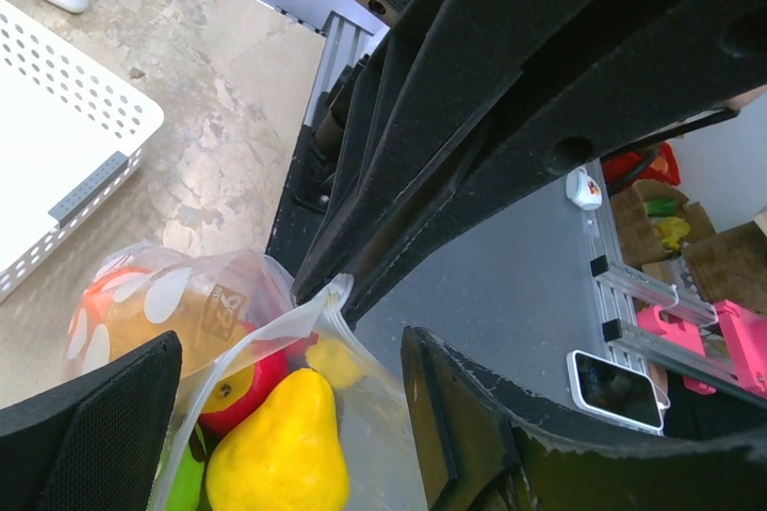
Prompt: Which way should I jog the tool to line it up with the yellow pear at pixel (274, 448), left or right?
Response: left

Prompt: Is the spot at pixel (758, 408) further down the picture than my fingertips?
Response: yes

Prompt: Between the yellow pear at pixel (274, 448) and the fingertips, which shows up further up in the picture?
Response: the fingertips

